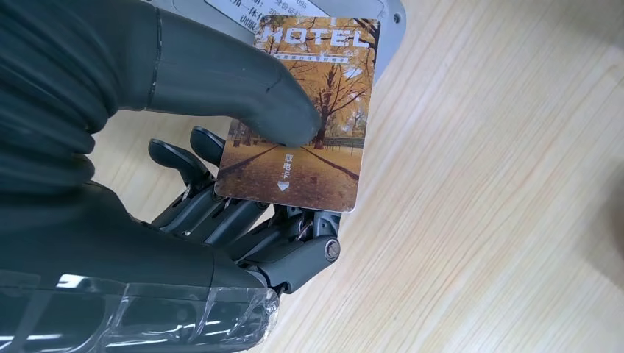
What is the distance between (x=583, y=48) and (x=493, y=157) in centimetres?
11.1

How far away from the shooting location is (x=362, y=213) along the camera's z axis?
235 mm

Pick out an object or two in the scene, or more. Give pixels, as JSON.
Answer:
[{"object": "grey card reader", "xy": [346, 8]}]

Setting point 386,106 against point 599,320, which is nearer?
point 386,106

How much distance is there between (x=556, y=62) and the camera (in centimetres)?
24.3

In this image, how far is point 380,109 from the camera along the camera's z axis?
0.222 meters

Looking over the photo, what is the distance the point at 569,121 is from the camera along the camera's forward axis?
254 mm

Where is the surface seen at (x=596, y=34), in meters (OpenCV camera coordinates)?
(0.222, -0.114, 0.245)

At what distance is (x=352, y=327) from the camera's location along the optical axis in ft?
0.828

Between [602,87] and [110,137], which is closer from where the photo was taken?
[110,137]

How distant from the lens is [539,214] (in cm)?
26.7

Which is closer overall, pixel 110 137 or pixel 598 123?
pixel 110 137

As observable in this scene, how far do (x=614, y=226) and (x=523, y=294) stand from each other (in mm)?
104

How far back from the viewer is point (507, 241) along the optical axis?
0.876 feet

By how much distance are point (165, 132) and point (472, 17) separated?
8.76 inches

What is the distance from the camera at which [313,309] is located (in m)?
0.241

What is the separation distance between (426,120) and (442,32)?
2.40 inches

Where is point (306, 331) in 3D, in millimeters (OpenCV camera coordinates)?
(-4, 117, 244)
